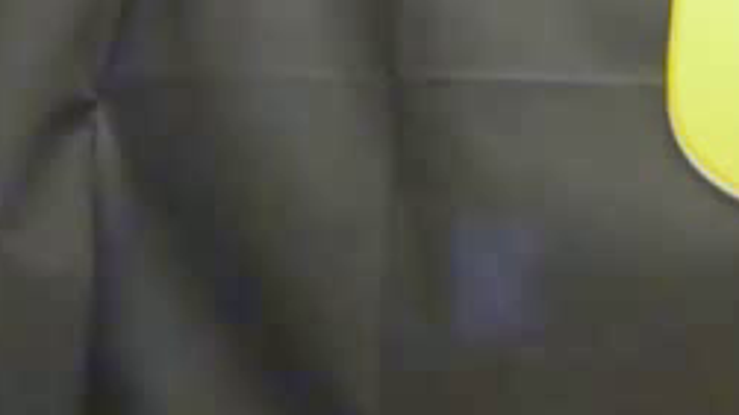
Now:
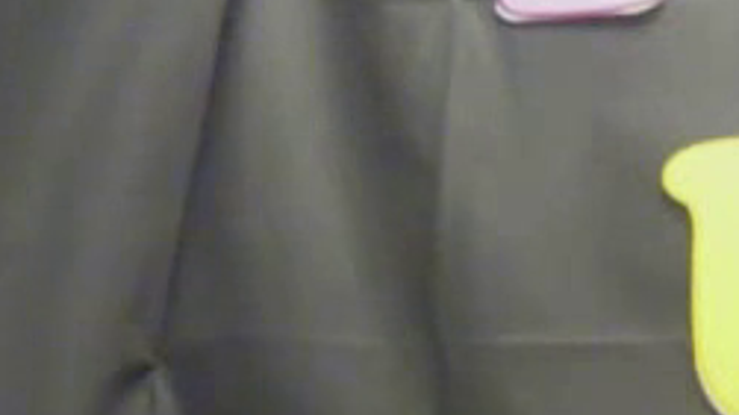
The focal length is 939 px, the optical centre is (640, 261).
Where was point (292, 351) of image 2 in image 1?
[241, 97]
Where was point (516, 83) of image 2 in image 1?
out of view
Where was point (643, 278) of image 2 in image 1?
[619, 18]
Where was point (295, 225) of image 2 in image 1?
out of view
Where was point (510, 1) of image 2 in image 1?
out of view
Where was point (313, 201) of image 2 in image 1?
out of view
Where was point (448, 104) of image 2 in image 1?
out of view
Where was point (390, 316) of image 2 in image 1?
[346, 60]
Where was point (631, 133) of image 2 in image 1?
out of view
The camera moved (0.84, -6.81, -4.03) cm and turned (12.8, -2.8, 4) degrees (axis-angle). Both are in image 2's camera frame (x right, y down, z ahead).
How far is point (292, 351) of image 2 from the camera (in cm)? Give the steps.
Same point in image 1: (241, 97)
Lens distortion: too large to triangulate
Depth ≈ 92.5 cm
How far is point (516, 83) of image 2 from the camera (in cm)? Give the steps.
Same point in image 1: out of view, so can't triangulate
Depth ≈ 99.5 cm
